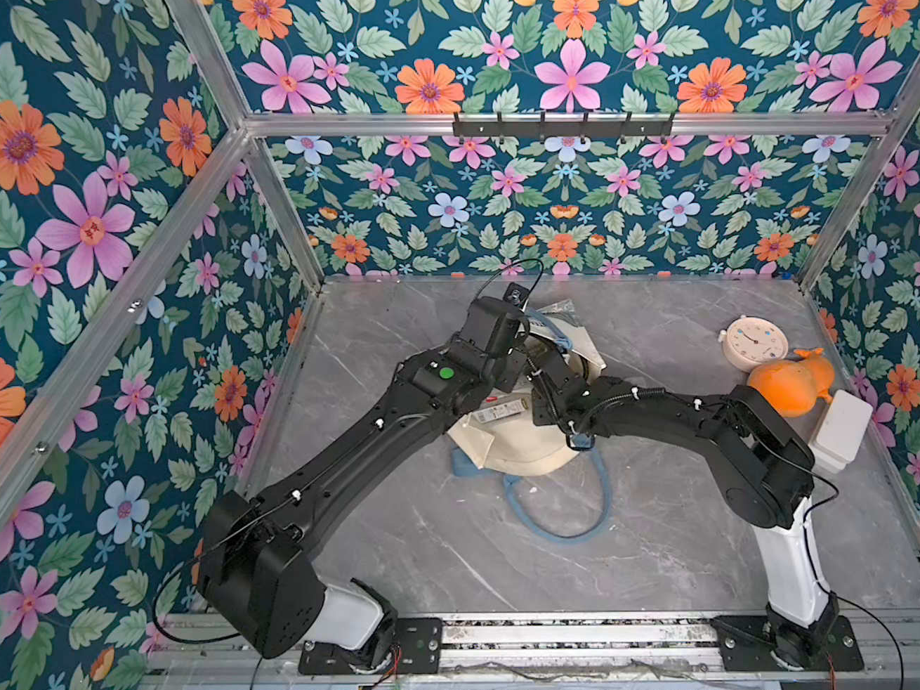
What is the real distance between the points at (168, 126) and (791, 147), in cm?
108.5
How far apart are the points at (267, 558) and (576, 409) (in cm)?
42.9
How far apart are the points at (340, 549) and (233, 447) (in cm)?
30.4
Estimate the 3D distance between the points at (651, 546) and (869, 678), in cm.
33.5
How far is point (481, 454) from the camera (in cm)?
83.5
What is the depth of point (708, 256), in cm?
123.1
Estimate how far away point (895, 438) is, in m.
0.99
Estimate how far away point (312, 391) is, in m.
1.05
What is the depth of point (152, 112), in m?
0.75
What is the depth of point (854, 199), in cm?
107.1
